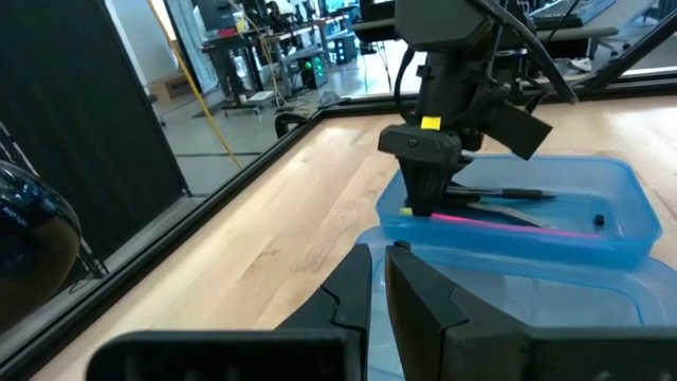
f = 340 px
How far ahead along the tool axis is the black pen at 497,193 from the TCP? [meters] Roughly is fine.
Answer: 0.25 meters
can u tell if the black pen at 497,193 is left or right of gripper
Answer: Right
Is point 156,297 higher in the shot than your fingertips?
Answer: No
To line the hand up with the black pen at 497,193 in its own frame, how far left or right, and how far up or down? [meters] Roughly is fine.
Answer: 0.15 meters right and 0.07 meters down
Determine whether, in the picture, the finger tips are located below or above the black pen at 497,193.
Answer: Below
